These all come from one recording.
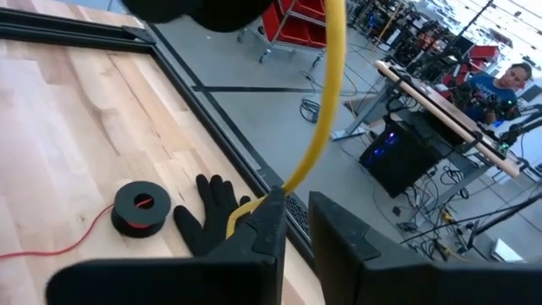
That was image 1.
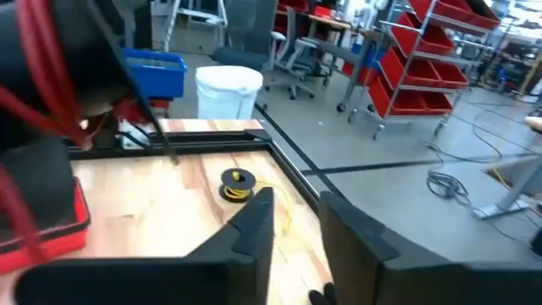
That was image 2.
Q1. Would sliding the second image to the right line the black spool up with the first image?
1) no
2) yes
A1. 1) no

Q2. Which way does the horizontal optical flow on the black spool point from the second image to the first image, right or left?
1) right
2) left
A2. 2) left

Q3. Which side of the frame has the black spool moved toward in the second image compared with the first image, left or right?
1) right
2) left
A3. 1) right

